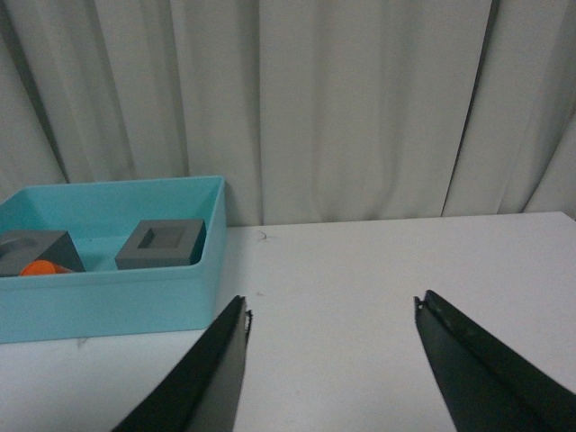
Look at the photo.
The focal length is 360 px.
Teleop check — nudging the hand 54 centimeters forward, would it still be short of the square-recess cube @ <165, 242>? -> No.
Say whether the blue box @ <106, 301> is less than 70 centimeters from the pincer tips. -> Yes.
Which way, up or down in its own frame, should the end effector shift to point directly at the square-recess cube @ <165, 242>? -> Down.
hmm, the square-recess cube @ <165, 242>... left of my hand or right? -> Left.
